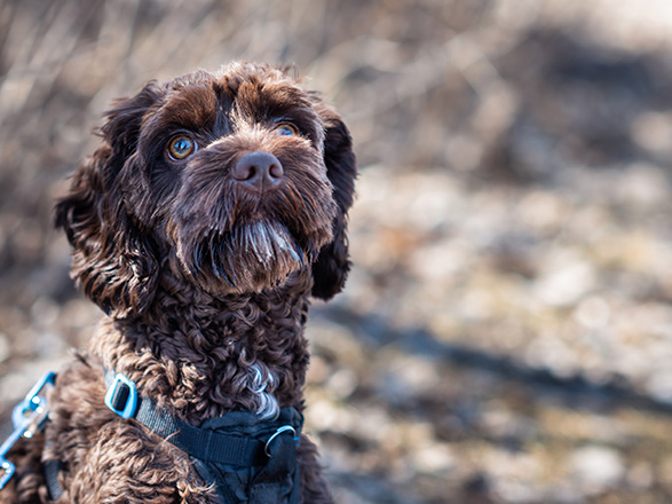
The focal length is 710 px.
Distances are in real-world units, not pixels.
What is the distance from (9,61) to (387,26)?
4066 millimetres

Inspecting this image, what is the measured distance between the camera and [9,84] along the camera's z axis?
186 inches

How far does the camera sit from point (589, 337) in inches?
215

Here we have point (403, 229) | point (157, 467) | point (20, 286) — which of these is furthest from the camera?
point (403, 229)

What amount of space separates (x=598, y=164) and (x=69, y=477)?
8.32 meters

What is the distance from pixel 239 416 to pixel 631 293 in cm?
481

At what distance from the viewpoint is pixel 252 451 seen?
2.19 metres

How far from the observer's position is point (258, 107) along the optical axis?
7.78ft

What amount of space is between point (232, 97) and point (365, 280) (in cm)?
395

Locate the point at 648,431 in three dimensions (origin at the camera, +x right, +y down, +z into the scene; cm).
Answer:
(198, 114, 442)

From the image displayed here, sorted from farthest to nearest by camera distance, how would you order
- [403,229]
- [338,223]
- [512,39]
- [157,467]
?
[512,39] > [403,229] > [338,223] > [157,467]

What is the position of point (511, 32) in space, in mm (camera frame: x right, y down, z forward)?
(2155, -2696, 8615)

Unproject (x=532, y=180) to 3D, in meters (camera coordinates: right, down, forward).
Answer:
(2.39, -0.87, 8.49)

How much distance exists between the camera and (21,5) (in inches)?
189

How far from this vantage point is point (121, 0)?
5295 millimetres

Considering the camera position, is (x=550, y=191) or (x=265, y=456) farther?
(x=550, y=191)

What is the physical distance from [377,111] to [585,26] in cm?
596

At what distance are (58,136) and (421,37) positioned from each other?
4.26 m

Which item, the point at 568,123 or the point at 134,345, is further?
the point at 568,123

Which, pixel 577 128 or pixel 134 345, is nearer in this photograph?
pixel 134 345

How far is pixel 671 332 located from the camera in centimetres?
552

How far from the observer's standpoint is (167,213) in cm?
225

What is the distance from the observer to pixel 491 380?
16.3ft
